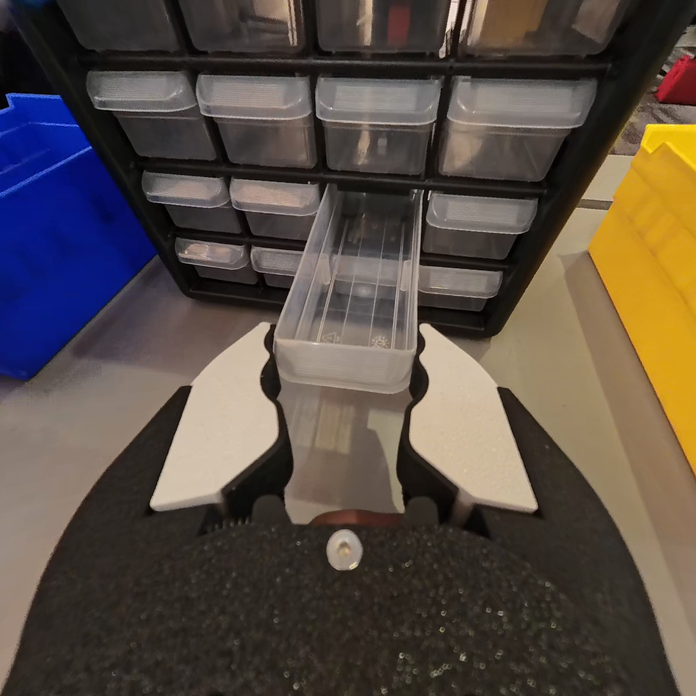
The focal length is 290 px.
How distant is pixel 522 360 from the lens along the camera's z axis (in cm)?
21.9

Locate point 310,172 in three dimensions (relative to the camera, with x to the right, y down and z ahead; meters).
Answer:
(-0.021, -0.100, 0.165)

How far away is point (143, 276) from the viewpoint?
0.289m

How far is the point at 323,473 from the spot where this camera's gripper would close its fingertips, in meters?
0.090

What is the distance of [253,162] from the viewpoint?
0.168 meters

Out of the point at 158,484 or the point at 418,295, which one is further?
the point at 418,295

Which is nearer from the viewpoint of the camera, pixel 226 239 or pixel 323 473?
pixel 323 473

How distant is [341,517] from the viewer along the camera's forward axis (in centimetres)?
15.8

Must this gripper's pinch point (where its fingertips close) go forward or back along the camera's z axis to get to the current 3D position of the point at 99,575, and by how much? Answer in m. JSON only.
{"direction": "back", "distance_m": 0.094}

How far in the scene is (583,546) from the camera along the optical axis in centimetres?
5.4

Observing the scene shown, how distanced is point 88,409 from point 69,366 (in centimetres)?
5.0

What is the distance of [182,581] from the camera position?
0.045m

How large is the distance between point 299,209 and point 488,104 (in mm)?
102

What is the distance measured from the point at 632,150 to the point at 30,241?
128.19 inches

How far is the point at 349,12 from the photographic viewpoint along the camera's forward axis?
0.116m

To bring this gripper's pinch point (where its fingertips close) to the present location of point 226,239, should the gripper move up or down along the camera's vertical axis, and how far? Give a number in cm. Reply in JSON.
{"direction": "up", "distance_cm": 6.9}

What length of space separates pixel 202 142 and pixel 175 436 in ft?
0.559

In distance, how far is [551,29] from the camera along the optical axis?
0.109 m

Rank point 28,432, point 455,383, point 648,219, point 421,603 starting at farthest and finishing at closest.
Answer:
point 648,219
point 28,432
point 455,383
point 421,603

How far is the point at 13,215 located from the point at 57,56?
0.342 ft

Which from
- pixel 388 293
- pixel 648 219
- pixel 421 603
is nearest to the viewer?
pixel 421 603

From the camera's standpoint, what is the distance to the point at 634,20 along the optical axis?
10.1cm

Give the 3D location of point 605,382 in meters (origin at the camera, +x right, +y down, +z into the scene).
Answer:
(0.182, 0.025, 0.207)

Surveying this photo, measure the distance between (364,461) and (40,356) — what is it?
251 millimetres

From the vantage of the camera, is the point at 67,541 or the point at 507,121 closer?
the point at 67,541

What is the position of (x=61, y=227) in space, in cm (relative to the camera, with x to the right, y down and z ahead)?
(-20.9, -8.8, 21.3)

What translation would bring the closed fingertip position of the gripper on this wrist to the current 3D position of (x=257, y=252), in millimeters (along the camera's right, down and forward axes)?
(-65, -59, 69)
